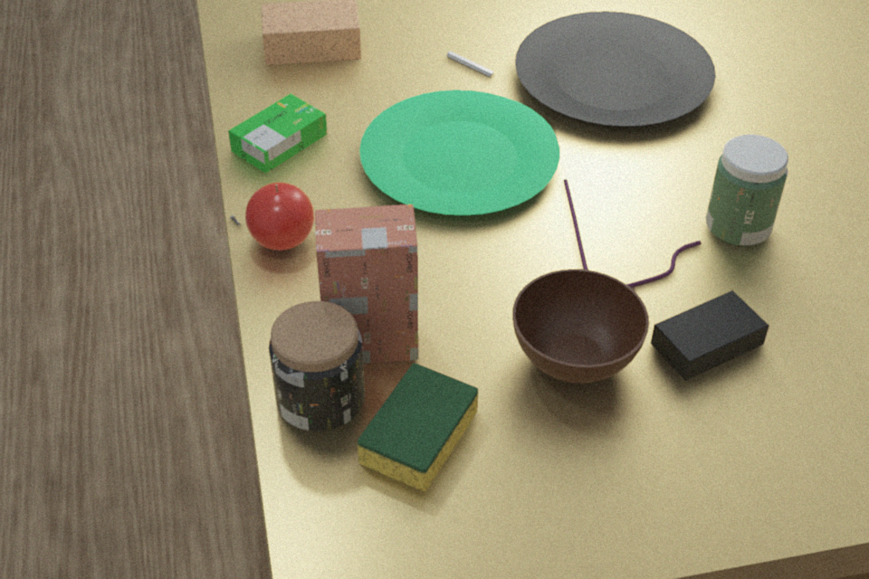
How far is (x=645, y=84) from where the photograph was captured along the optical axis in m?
1.603

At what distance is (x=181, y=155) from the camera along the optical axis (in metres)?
2.744

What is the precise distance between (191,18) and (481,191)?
1.928m

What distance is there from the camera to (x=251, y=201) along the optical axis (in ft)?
4.412

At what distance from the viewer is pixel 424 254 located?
1.372m

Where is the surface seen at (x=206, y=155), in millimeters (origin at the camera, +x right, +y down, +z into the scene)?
(-518, -306, 2744)

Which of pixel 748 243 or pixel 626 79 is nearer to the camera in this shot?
pixel 748 243

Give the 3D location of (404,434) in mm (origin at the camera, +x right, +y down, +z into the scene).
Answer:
(-29, 138, 1144)

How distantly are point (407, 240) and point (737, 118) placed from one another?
0.608 metres

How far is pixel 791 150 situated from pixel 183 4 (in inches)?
82.58

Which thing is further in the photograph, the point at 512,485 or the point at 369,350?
the point at 369,350

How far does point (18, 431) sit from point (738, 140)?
143.4 cm

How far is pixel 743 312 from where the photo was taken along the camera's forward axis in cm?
126.7

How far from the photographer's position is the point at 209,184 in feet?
8.766

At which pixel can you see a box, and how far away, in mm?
(709, 335), 1244 mm

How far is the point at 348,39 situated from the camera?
1.622m

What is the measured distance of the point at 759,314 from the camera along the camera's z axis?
130.8 centimetres
